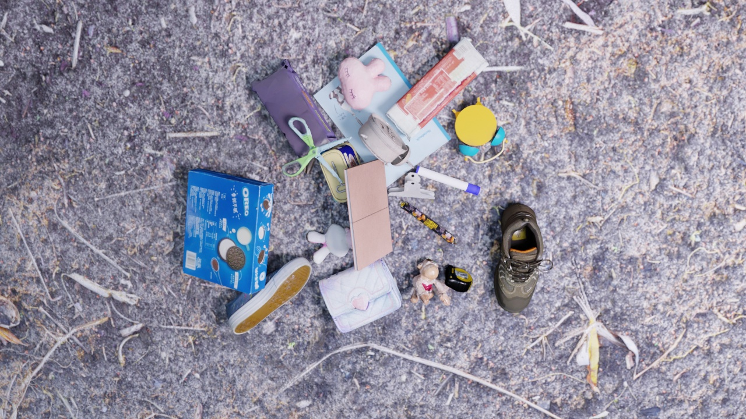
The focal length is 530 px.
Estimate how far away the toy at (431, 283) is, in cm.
117.2
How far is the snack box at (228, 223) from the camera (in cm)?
115.3
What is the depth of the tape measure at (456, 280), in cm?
116.4
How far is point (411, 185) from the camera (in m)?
1.12
